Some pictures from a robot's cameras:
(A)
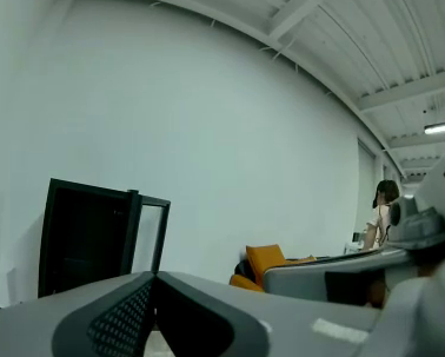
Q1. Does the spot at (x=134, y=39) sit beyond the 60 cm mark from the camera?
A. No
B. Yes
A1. B

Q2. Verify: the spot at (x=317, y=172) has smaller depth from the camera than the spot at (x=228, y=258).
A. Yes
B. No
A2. B

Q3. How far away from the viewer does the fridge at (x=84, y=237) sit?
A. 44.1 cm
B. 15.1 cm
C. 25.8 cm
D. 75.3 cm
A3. D

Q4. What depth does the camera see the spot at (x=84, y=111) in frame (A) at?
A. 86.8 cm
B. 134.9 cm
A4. A

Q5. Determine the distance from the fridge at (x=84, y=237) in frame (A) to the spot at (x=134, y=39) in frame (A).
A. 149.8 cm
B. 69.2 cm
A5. A

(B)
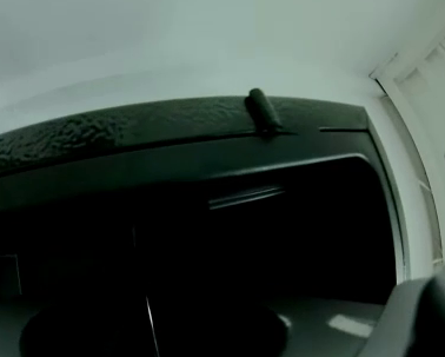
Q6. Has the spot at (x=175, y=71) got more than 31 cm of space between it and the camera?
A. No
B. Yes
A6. B

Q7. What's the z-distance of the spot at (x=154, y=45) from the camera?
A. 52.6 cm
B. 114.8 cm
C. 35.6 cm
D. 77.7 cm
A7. A

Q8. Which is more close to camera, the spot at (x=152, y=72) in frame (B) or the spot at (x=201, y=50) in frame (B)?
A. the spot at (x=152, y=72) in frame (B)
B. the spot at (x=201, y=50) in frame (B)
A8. A

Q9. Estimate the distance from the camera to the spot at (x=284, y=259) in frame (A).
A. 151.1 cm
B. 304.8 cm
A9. A

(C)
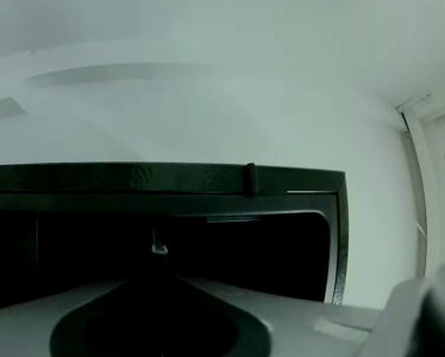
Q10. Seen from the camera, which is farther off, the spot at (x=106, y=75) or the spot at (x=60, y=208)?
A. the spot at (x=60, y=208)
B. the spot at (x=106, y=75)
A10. B

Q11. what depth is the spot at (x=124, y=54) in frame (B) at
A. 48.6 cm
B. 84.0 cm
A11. A

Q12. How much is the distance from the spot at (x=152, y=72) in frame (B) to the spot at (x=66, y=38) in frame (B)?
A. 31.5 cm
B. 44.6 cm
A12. A

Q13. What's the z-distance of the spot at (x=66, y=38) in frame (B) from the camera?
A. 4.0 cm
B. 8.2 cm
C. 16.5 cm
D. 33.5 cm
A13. D

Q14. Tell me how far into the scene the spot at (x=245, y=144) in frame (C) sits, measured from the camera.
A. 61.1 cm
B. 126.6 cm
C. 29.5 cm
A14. A

